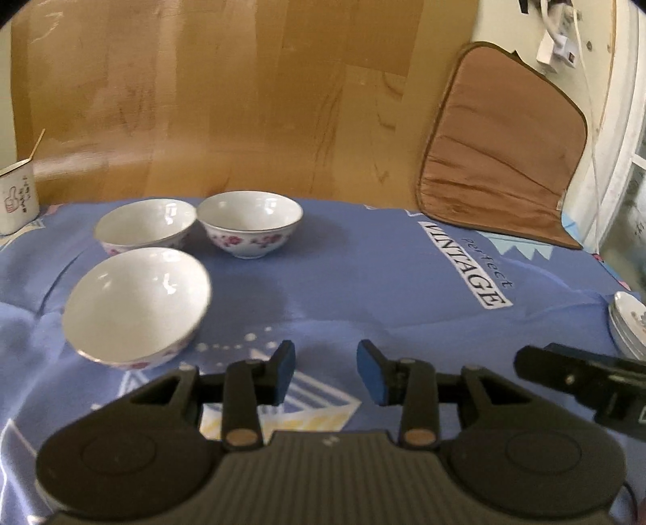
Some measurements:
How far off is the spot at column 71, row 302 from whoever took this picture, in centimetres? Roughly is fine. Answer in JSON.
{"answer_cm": 12}

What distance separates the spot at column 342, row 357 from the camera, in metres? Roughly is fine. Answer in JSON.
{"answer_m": 0.17}

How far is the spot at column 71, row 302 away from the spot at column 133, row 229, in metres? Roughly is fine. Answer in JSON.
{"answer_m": 0.11}

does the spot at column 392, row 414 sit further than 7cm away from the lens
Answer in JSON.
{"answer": true}

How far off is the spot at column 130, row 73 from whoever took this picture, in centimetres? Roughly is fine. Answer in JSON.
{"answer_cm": 27}

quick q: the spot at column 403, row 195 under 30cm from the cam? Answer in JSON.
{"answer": false}

